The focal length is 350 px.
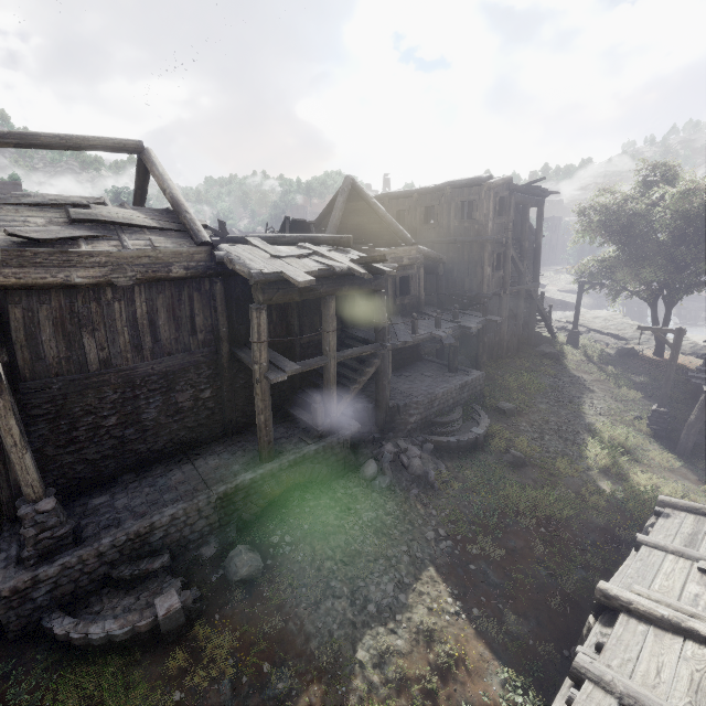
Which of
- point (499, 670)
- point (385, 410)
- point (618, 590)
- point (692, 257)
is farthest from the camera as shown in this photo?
point (692, 257)

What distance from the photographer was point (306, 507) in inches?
399

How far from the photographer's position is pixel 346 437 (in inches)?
439

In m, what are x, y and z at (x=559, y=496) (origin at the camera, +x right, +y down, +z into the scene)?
(6.76, 4.70, 11.53)

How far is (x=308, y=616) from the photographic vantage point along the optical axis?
7.68 metres

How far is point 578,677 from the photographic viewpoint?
539 cm

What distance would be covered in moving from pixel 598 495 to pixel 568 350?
48.7 feet

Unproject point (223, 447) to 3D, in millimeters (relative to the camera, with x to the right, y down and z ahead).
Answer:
(-4002, 2912, 10898)

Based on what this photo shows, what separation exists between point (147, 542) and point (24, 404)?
13.7ft

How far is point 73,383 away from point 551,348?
2464 centimetres

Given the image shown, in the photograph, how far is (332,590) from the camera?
8.22 meters

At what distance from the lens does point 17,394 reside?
7.87 meters

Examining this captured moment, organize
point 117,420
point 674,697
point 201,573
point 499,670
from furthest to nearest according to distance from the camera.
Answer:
point 117,420 > point 201,573 > point 499,670 > point 674,697

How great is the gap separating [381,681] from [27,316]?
10.5 m

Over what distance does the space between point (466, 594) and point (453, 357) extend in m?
9.43

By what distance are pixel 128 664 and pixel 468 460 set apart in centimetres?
1058

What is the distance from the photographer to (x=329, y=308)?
409 inches

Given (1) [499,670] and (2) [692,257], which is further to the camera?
(2) [692,257]

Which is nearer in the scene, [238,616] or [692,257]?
[238,616]

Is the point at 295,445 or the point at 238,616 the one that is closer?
the point at 238,616

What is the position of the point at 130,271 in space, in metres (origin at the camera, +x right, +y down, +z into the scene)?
(-5.49, -2.00, 8.71)

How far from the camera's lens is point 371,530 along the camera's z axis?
9.78m

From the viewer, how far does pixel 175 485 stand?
9211 mm
